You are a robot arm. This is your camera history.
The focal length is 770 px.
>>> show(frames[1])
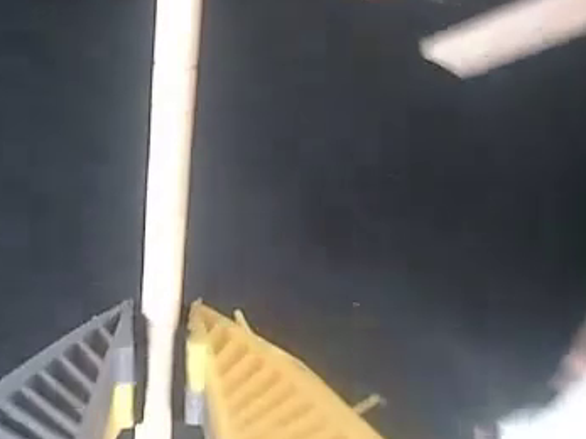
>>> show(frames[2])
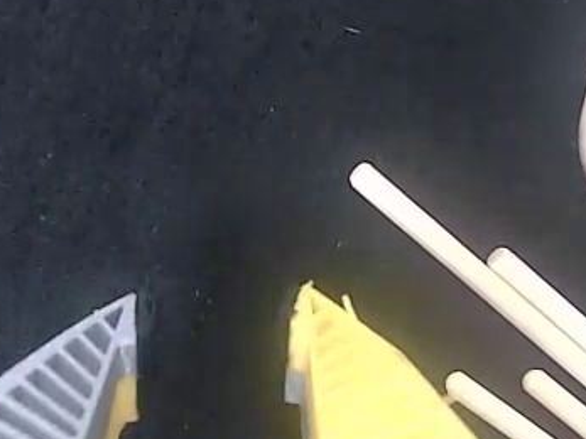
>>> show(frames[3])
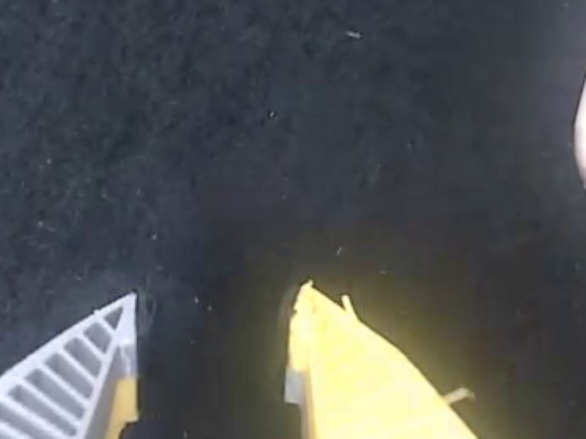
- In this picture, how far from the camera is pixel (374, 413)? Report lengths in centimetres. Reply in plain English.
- Looks like 10.4 cm.
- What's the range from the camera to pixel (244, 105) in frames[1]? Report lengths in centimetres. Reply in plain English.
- Roughly 19.4 cm.
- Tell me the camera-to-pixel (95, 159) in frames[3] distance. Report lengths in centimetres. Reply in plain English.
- Looks like 14.4 cm.
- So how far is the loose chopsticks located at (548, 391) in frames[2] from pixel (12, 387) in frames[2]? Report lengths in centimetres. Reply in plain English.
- roughly 10.9 cm
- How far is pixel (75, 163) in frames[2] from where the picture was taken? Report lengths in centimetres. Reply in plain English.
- I'd estimate 14.4 cm.
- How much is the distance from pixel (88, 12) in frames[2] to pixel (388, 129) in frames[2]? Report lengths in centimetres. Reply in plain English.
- roughly 6.4 cm
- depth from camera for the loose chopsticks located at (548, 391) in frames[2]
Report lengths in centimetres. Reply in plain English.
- 16.4 cm.
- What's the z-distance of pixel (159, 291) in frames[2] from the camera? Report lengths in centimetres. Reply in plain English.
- It's roughly 14.8 cm from the lens.
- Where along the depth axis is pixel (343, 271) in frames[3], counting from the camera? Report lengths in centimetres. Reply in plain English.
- It's about 15.7 cm away.
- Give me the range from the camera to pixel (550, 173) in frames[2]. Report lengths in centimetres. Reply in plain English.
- I'd estimate 16.6 cm.
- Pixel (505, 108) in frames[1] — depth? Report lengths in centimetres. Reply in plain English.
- It's about 20.2 cm away.
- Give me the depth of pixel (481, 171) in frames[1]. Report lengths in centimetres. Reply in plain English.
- I'd estimate 20.8 cm.
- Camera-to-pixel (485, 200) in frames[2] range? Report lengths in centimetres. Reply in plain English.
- Around 16.3 cm.
